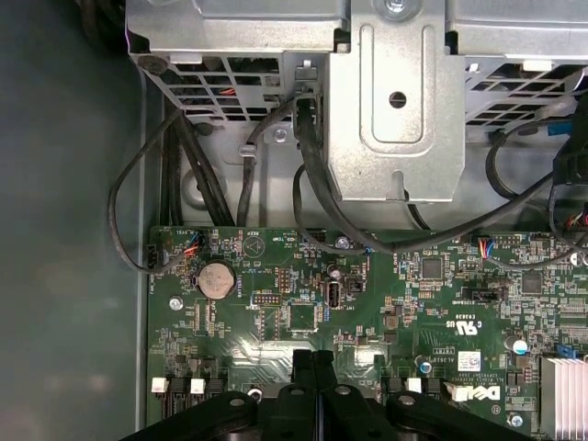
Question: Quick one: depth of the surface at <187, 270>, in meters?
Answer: I'd estimate 0.209 meters.

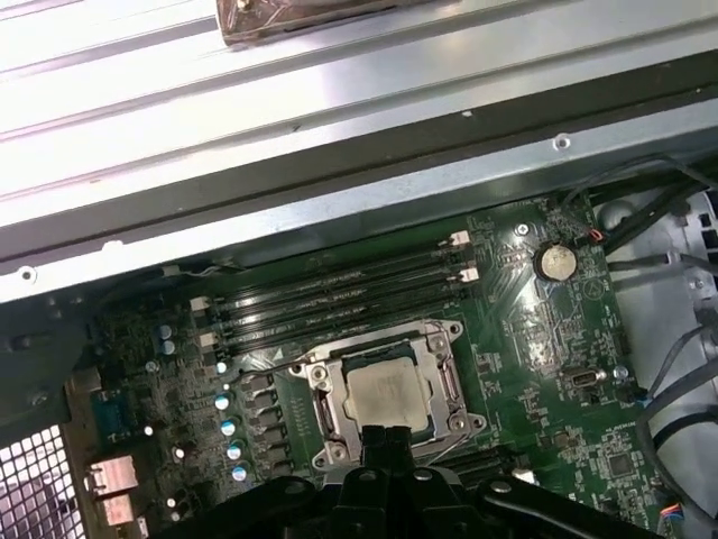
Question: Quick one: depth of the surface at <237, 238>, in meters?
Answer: I'd estimate 0.111 meters.

